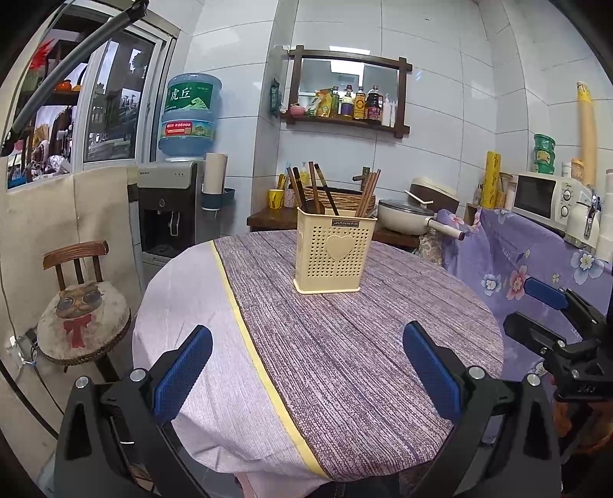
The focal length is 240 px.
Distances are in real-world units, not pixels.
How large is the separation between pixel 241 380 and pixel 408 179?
1.42m

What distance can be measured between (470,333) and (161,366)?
46.0cm

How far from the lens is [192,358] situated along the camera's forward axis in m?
0.09

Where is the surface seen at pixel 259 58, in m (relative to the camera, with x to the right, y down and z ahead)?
(-0.226, -0.953, 0.806)

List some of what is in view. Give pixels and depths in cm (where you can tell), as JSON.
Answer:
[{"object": "cat cushion", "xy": [82, 318]}, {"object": "wooden spoon", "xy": [315, 191]}, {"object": "white pot", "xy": [406, 220], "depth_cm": 94.0}, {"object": "cream perforated utensil holder", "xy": [334, 250], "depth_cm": 42.2}, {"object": "water dispenser", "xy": [172, 206]}, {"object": "round table", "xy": [345, 345], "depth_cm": 31.4}]

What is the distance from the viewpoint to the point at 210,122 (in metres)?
0.83

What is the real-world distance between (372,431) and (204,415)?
170 mm

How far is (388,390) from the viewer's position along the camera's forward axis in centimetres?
23.7

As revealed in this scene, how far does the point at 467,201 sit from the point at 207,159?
154.3cm

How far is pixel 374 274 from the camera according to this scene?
0.56 meters

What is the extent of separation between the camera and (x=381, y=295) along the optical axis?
464mm

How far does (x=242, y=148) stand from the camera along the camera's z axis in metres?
0.98

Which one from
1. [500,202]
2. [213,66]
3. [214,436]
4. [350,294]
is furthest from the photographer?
[500,202]

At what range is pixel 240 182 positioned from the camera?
104.0cm

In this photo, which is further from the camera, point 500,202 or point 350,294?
point 500,202

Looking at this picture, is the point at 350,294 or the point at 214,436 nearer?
the point at 214,436

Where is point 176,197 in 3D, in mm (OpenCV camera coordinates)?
(-515, -239, 804)

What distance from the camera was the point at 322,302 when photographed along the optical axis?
0.42 metres
